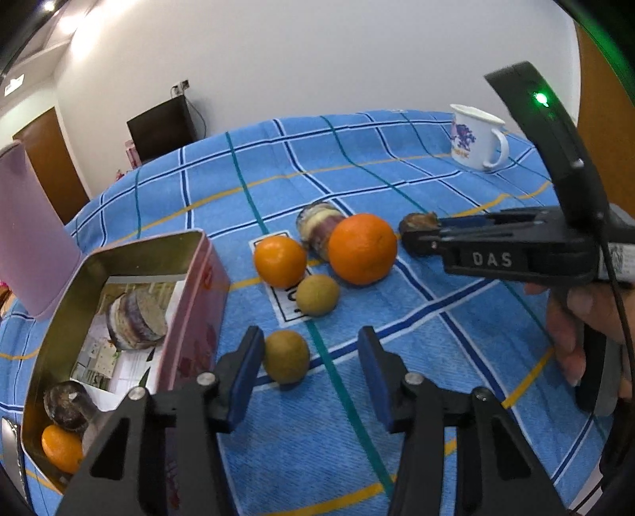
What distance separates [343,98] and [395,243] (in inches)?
50.53

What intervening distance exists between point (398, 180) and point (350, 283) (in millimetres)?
180

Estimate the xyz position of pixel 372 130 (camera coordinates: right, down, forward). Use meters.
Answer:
(0.100, -0.227, 0.335)

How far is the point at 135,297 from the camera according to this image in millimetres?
131

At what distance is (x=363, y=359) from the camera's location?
0.340 ft

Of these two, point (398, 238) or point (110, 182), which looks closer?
point (398, 238)

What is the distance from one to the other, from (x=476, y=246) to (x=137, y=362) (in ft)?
0.720

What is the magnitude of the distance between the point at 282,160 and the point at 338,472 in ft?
1.126

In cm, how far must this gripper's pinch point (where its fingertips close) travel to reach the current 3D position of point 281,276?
4.6

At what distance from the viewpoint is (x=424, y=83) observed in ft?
2.751

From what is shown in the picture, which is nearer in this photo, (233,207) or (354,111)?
(233,207)

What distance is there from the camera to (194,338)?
119mm

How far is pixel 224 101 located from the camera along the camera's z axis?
1224 millimetres

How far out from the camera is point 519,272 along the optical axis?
0.239 feet

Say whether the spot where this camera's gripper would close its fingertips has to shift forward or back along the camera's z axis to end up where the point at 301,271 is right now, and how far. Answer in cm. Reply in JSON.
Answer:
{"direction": "forward", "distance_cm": 3.4}

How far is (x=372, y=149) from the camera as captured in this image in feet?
1.100

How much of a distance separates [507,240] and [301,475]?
0.461 feet

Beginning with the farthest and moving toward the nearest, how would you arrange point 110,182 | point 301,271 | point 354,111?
1. point 110,182
2. point 354,111
3. point 301,271

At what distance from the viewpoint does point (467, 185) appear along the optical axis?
25.3 centimetres

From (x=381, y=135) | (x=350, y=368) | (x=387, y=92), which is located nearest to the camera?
(x=350, y=368)

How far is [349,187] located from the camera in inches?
10.22

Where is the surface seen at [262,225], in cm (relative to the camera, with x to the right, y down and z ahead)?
(-4.7, -4.5, 23.0)

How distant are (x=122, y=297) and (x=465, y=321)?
229 millimetres

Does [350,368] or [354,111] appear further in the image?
[354,111]

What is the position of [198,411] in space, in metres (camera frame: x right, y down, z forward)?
(-0.035, 0.043, 0.060)

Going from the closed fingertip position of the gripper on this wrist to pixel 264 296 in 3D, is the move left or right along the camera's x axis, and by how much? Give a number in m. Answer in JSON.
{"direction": "left", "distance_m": 0.033}

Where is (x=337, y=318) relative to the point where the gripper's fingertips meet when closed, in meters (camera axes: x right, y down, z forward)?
(0.017, -0.005, 0.020)
